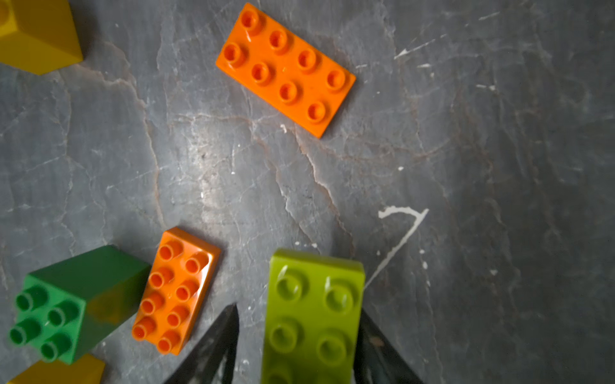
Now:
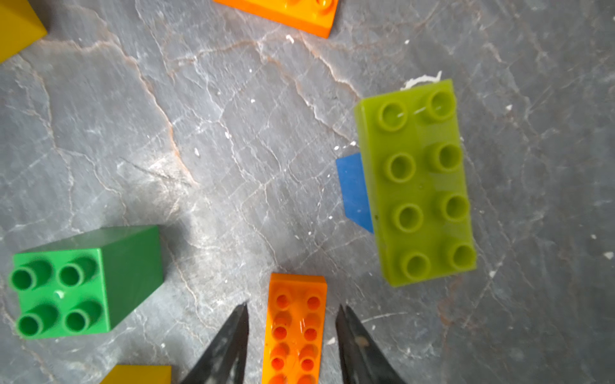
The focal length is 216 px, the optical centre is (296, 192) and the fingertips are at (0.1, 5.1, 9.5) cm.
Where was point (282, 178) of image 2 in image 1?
[239, 251]
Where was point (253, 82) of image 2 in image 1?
[238, 156]
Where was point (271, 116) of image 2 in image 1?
[245, 193]
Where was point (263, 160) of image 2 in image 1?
[227, 228]
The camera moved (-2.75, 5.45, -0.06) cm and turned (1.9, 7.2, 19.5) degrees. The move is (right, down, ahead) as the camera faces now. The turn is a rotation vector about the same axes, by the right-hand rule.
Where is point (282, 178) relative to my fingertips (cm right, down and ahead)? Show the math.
In image 1: (239, 251)
Lens distortion: small
With the camera's turn undone = (239, 251) rotated by (-1.9, -7.2, -19.5) degrees = (234, 282)
Shift in y = 282 - 178 = 104 px
Pixels from centre = 282 - 192 = 90 px
Depth = (focal length · move down - pixels from centre · move ahead) / shift = (216 · 5.45 - 90 · (-0.06)) / 104 = (1177.2 - (-5.4)) / 104 = 1182.6 / 104 = 11.4 cm
Right of the camera = (x - centre x) · depth / focal length = (282 - 296) · 11.4 / 216 = -0.7 cm
Down from the camera = (y - centre y) · depth / focal length = (178 - 192) · 11.4 / 216 = -0.7 cm
From the fingertips = (right, down, depth) - fingertips = (-0.7, -0.7, 11.4) - (0.1, 5.1, 9.5) = (-0.8, -5.8, 1.9) cm
Between the fingers? no
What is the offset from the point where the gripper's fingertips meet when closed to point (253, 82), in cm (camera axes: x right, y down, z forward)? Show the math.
In image 1: (238, 156)
Lens distortion: small
With the camera's turn undone = (238, 156) rotated by (-1.9, -7.2, -19.5) degrees = (200, 189)
Shift in y = 189 - 82 = 107 px
Pixels from centre = 189 - 192 = -3 px
Depth = (focal length · move down - pixels from centre · move ahead) / shift = (216 · 5.45 - (-3) · (-0.06)) / 107 = (1177.2 - 0.18) / 107 = 1177.02 / 107 = 11.0 cm
Right of the camera ≈ -2.2 cm
Down from the camera ≈ -5.3 cm
From the fingertips = (right, down, depth) - fingertips = (-2.2, -5.3, 11.0) - (0.1, 5.1, 9.5) = (-2.3, -10.4, 1.5) cm
Between the fingers? no
